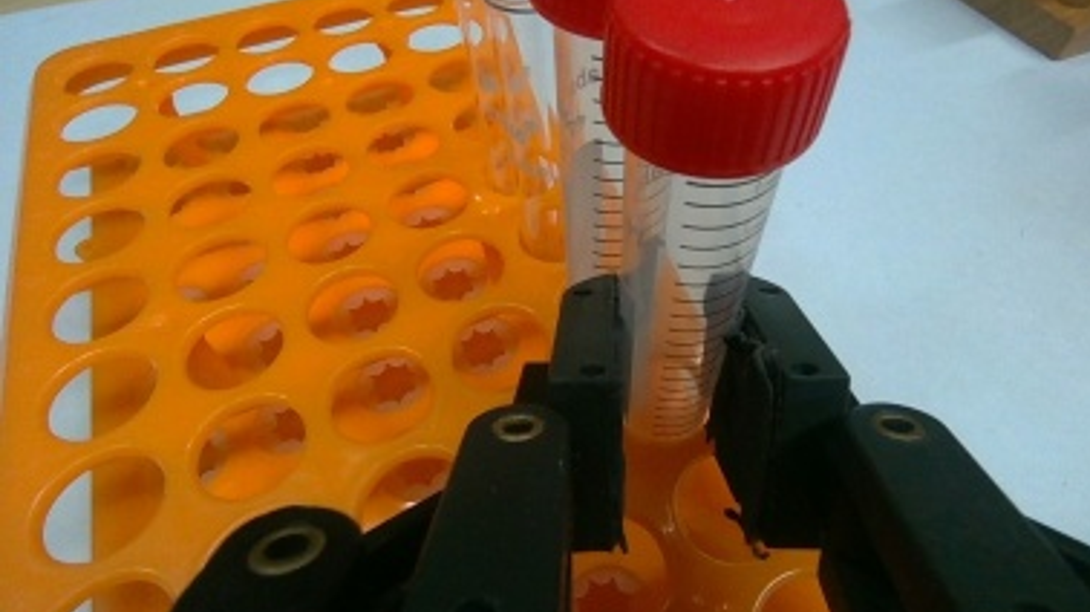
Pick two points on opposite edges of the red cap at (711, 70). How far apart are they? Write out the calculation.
Actual size ≈ 1.7 cm
Opposite edges: (606, 70), (837, 70)
Size in pixels = 837 - 606 = 231 px
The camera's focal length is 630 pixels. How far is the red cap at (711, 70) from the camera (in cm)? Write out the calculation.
Distance = focal length * actual size / size in pixels = 630 * 1.7 / 231 = 4.6 cm
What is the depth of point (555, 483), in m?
0.062
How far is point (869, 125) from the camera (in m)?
0.237
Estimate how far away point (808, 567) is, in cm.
8.1
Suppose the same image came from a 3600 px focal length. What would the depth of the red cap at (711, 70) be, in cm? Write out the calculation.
Distance = focal length * actual size / size in pixels = 3600 * 1.7 / 231 = 26.5 cm
